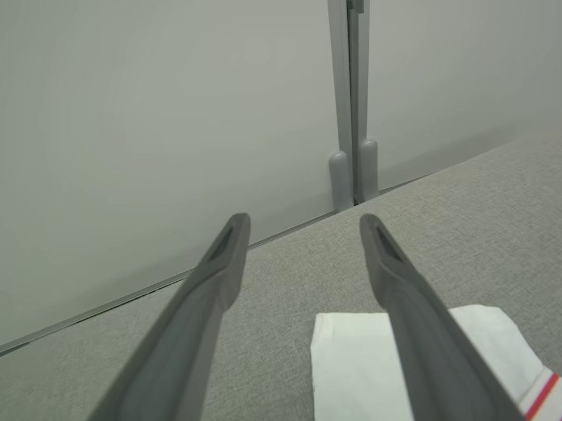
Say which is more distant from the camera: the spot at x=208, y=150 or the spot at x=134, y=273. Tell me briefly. The spot at x=134, y=273, it's more distant.
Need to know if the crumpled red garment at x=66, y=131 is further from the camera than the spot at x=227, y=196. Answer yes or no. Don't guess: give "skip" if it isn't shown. skip
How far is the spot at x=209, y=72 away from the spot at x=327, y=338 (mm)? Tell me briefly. It's about 352 millimetres.
